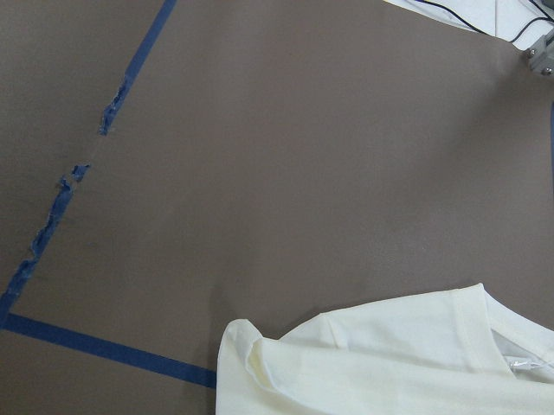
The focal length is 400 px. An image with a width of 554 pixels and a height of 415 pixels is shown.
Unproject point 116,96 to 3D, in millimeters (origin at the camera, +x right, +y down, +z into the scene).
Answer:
(-129, -91, 321)

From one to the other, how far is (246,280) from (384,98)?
0.216m

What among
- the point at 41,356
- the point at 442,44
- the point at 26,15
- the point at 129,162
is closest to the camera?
the point at 41,356

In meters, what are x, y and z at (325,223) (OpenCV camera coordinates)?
(0.037, 0.011, 0.314)

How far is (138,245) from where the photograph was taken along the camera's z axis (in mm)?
279

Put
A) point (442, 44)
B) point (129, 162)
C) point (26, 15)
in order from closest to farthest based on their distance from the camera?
point (129, 162), point (26, 15), point (442, 44)

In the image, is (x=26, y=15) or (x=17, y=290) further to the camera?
(x=26, y=15)

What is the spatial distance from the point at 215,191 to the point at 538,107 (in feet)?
1.136

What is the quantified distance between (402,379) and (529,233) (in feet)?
0.589

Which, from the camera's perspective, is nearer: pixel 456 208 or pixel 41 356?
pixel 41 356

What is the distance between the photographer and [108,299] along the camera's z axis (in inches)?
10.33

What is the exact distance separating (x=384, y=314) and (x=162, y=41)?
291 millimetres

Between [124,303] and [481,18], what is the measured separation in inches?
26.13

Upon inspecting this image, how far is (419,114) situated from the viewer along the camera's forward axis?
37.7 cm

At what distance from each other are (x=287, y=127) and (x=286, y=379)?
0.650ft

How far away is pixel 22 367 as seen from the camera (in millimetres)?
238

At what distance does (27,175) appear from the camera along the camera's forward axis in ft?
0.930

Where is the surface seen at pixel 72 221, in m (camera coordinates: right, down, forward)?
(-0.141, 0.008, 0.277)

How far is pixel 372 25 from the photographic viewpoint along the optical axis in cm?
41.1

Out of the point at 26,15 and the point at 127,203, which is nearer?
the point at 127,203

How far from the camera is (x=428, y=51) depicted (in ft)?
1.352

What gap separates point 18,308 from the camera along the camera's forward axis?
9.86 inches

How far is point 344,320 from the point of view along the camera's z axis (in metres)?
0.286
